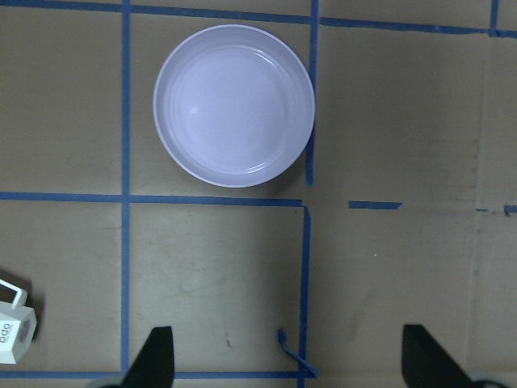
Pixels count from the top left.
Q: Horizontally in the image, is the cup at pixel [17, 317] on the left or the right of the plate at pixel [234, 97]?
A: left
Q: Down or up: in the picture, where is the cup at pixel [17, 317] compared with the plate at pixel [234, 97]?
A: down
